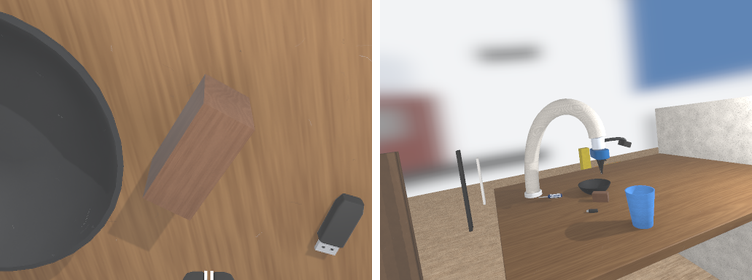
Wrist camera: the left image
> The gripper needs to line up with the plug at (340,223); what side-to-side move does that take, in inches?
It's 3.2 in right.
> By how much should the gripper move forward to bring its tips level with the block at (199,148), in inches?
Roughly 3.2 in ahead of the tips.
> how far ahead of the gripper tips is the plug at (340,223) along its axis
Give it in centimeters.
I'd say 10.9 cm.
